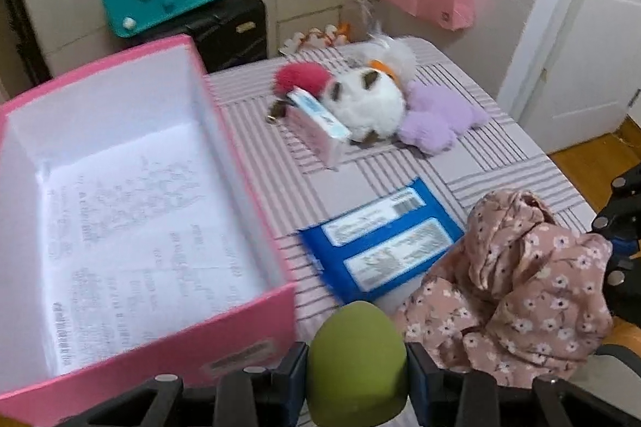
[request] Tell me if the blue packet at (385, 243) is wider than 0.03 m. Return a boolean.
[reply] true
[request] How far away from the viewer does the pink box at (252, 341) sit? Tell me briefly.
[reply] 0.233 m from the camera.
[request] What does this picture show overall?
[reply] A gripper holds a rounded green object above a striped table with an open pink-edged box, a blue packet, a bunched floral cloth and some soft toys.
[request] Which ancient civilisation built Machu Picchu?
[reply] The Inca
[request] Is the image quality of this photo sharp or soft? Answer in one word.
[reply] Soft
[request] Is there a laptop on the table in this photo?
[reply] No, there is no laptop on the table.
